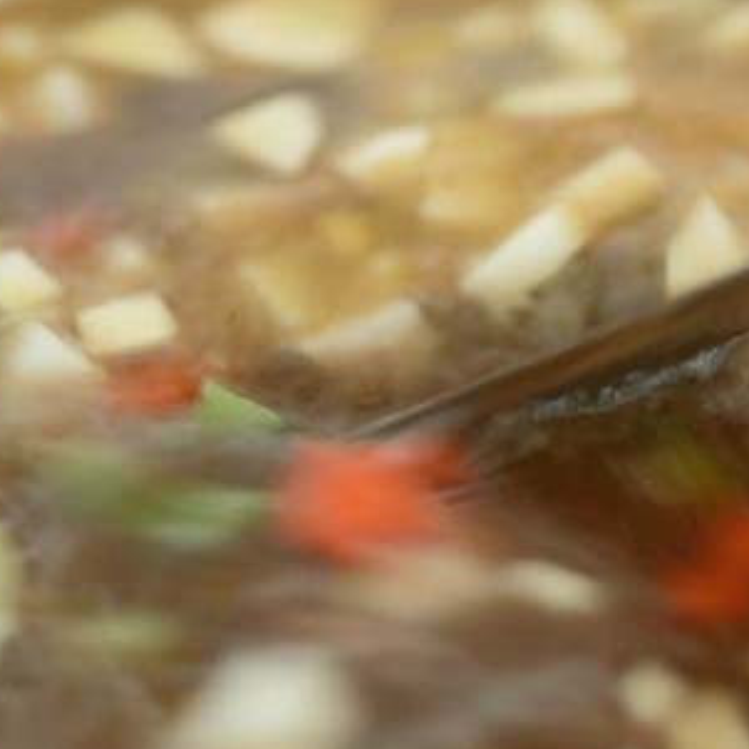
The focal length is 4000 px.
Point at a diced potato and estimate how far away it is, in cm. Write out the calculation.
Location: (269, 705)
Edge pixels: (167, 737), (350, 688)
Span in pixels = √((350 − 167)² + (737 − 688)²) = 189 px
Real span ≈ 2.5 cm
Distance = focal length × real span ÷ span in pixels = 4000 × 2.5 ÷ 189 = 52.9 cm
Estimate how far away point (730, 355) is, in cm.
58.5
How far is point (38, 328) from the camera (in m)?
0.618
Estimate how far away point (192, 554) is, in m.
0.548
